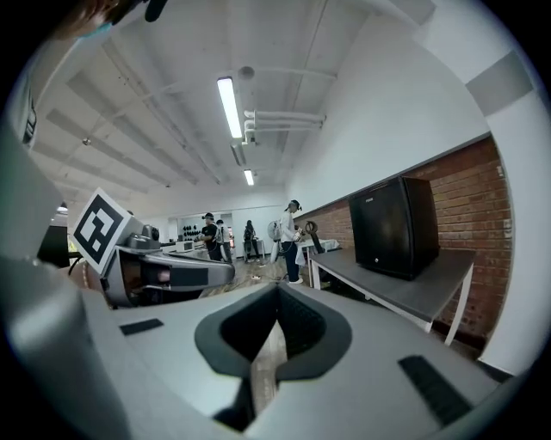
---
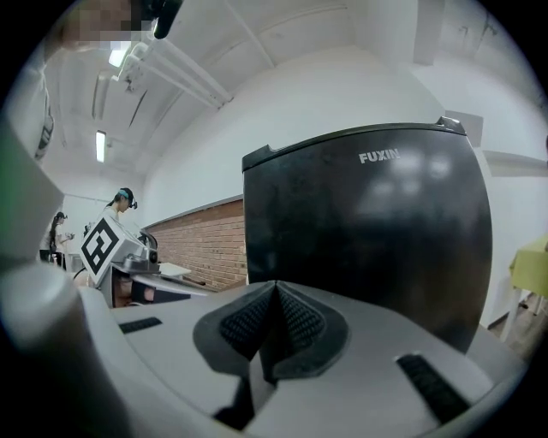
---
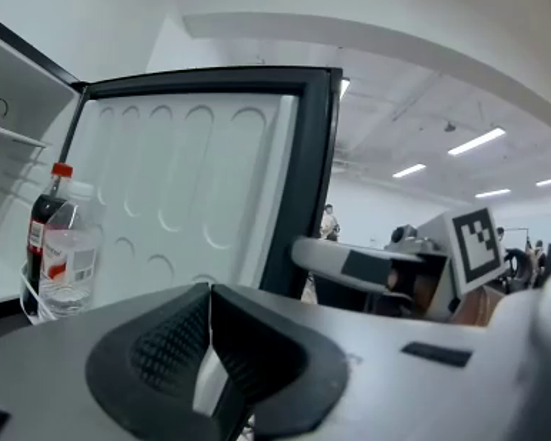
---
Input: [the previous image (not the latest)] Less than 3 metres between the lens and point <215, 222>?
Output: Yes.
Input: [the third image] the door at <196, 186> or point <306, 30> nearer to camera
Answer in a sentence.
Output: Of the door at <196, 186> and point <306, 30>, the one in front from the camera's view is the door at <196, 186>.
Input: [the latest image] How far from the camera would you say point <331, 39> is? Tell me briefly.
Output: Point <331, 39> is at a depth of 1.05 metres.
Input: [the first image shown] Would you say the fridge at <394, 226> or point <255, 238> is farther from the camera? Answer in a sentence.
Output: In terms of distance to the camera, between the fridge at <394, 226> and point <255, 238> the larger belongs to point <255, 238>.
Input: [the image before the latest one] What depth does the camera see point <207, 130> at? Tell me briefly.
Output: The distance from the camera to point <207, 130> is 1.39 metres.
